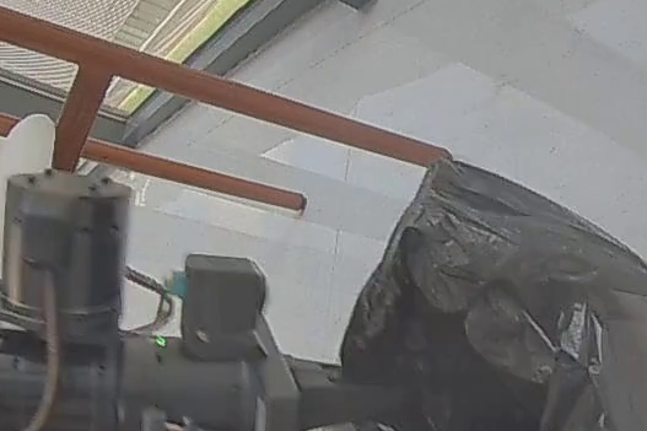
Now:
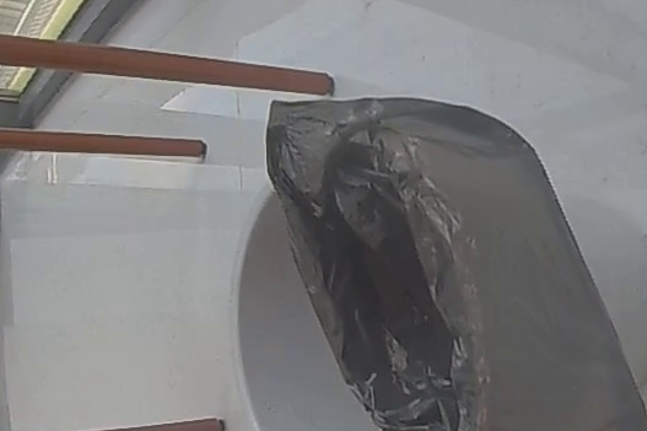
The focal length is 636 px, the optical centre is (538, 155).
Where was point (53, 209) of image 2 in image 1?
[138, 232]
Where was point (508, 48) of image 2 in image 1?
out of view
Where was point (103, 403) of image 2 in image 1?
out of view
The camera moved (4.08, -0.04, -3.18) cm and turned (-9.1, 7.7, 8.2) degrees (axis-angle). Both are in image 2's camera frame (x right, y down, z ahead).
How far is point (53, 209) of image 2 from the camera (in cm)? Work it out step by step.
In image 1: (138, 232)
Lens distortion: too large to triangulate
Depth by eye: about 150.8 cm
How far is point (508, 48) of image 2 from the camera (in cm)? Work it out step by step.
In image 1: out of view, so can't triangulate
Depth by eye: about 58.5 cm
